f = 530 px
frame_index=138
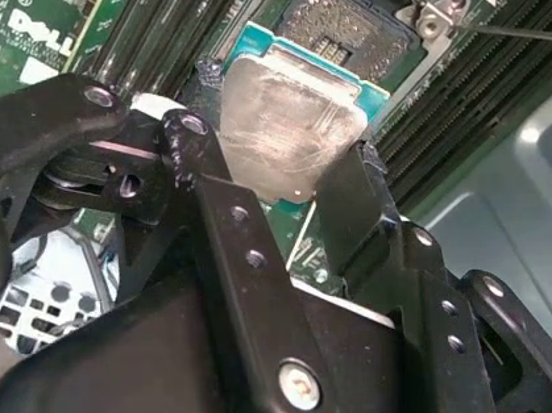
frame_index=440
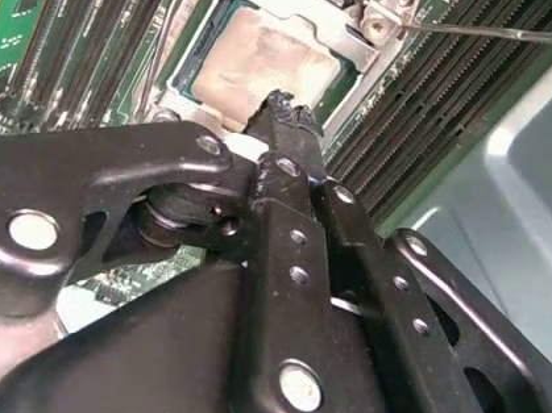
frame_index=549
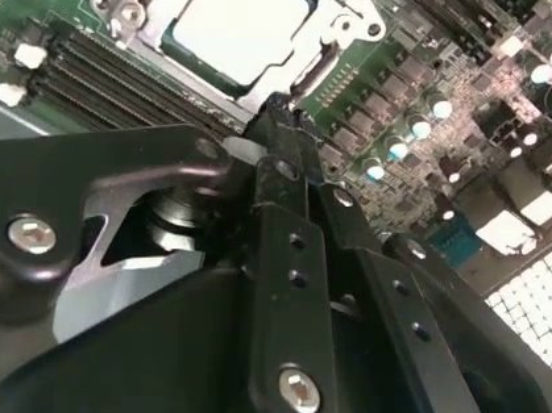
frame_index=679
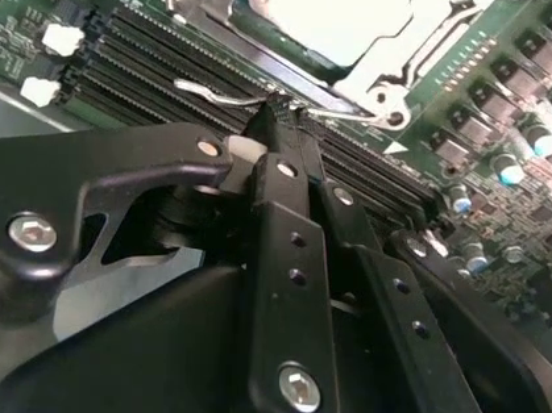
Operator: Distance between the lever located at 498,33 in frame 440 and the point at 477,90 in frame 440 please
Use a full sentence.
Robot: The point at 477,90 in frame 440 lies at a distance from the lever located at 498,33 in frame 440 of about 0.064 m.
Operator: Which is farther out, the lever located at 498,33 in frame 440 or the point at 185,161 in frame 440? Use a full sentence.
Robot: Of the lever located at 498,33 in frame 440 and the point at 185,161 in frame 440, the one farther from the camera is the lever located at 498,33 in frame 440.
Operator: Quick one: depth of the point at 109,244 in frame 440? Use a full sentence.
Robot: The camera is separated from the point at 109,244 in frame 440 by 0.100 m.
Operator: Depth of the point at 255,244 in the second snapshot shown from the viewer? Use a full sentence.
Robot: The depth of the point at 255,244 in the second snapshot shown is 0.089 m.
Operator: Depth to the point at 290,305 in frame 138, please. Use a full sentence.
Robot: The distance between the lens and the point at 290,305 in frame 138 is 0.075 m.
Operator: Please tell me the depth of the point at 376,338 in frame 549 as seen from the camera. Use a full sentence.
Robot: From the look of it, the point at 376,338 in frame 549 is 0.086 m from the camera.
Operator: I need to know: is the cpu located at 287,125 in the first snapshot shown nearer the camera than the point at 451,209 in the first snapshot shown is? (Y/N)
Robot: Y.
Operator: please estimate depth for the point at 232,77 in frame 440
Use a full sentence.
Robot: The point at 232,77 in frame 440 sits 0.182 m from the camera.
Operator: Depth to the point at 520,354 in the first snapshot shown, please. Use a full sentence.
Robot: The z-distance from the camera to the point at 520,354 in the first snapshot shown is 0.103 m.
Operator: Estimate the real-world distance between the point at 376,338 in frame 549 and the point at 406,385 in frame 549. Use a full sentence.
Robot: The direct distance between the point at 376,338 in frame 549 and the point at 406,385 in frame 549 works out to 0.012 m.
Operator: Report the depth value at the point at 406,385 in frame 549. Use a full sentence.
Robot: Measured from the camera, the point at 406,385 in frame 549 is 0.075 m away.
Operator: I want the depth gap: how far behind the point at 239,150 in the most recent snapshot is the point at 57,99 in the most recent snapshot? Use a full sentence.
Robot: The front-to-back separation from the point at 239,150 in the most recent snapshot back to the point at 57,99 in the most recent snapshot is 0.036 m.
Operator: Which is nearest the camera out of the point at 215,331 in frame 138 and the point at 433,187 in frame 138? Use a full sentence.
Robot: Measured from the camera, the closer of the point at 215,331 in frame 138 and the point at 433,187 in frame 138 is the point at 215,331 in frame 138.
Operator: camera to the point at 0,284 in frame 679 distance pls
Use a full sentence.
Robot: The point at 0,284 in frame 679 sits 0.064 m from the camera.
